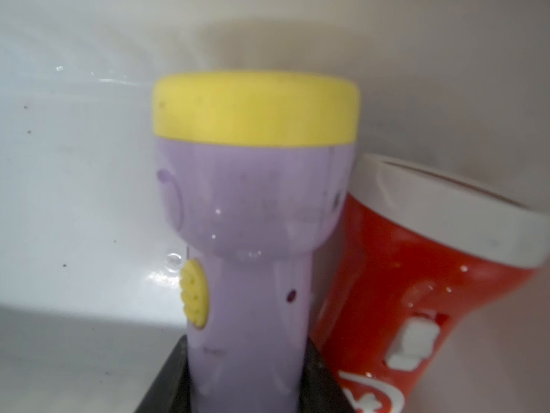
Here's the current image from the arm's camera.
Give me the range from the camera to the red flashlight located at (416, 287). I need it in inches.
2.8 inches
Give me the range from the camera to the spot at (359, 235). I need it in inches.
2.9 inches
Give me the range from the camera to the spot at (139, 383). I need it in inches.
4.8 inches
